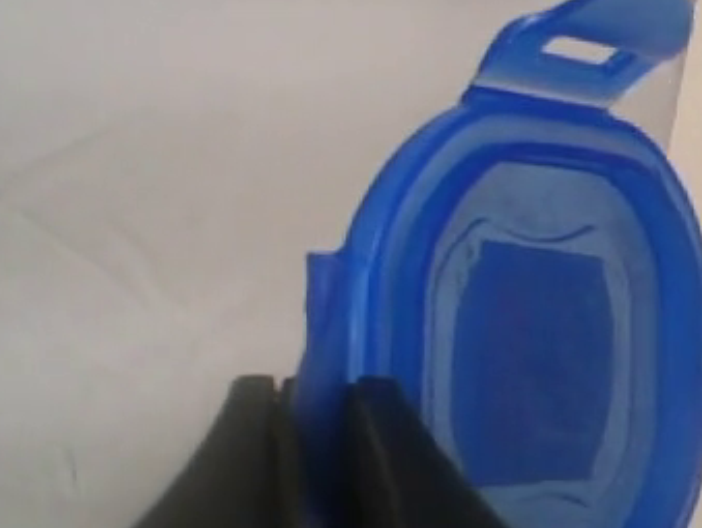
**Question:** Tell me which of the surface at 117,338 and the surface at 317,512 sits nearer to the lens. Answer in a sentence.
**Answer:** Between the surface at 117,338 and the surface at 317,512, the one more in the foreground is the surface at 317,512.

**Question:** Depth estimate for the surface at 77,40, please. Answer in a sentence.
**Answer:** Looking through the camera, the surface at 77,40 is about 41.8 cm away.

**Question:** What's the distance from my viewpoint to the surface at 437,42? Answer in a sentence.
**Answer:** In this image, the depth of the surface at 437,42 is roughly 45.8 cm.

